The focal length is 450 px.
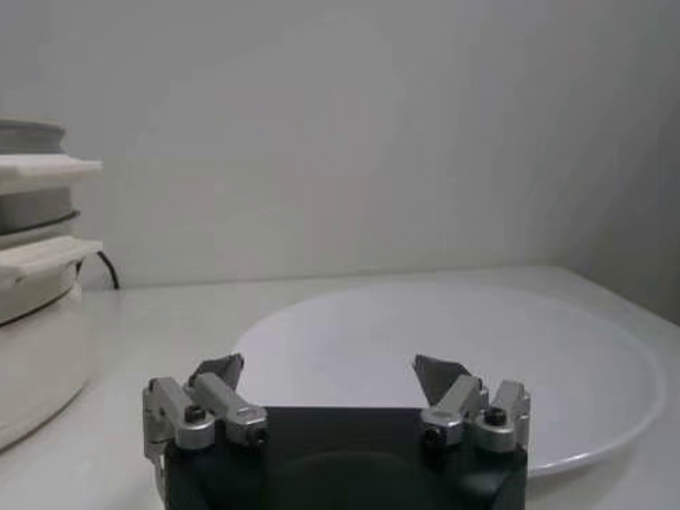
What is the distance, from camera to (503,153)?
65.6 centimetres

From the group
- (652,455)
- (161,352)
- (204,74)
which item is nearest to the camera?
(652,455)

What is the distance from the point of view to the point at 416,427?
0.505 ft

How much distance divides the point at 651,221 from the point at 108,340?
2.454 feet

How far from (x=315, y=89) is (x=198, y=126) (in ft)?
0.571

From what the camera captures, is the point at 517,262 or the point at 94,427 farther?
the point at 517,262

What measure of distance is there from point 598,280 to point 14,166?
739mm

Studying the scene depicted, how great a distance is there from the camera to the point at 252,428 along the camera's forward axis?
13.8 centimetres

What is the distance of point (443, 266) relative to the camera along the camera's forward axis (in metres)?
0.690

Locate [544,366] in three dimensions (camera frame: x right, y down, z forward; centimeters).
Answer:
(16.3, 8.9, 37.2)

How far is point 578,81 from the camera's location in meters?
0.636

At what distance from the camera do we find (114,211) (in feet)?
2.162

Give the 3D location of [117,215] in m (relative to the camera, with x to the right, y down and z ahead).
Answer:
(-0.338, -0.060, 0.661)

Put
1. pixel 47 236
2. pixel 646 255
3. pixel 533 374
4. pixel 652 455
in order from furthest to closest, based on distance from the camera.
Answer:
pixel 646 255 > pixel 533 374 > pixel 47 236 > pixel 652 455

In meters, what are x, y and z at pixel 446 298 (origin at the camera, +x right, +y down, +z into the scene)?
(0.115, 0.048, 0.505)

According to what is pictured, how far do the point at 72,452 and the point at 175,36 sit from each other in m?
0.539

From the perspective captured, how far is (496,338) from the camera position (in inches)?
16.91

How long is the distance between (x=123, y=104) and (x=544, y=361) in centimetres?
61.6

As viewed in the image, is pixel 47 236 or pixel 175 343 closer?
pixel 47 236

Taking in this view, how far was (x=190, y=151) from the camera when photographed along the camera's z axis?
0.643 metres

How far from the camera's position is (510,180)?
2.182 ft

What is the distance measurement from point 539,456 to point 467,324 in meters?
0.213

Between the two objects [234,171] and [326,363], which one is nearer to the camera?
[326,363]
